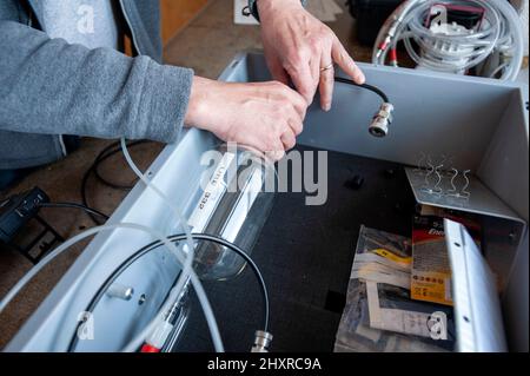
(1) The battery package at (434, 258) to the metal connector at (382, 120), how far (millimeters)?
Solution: 167 mm
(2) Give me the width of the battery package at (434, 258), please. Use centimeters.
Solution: 9.1 cm
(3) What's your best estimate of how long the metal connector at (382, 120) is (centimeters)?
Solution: 4.2 cm
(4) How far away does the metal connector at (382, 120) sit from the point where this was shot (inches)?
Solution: 25.9 in
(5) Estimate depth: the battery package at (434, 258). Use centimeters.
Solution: 61.3 cm
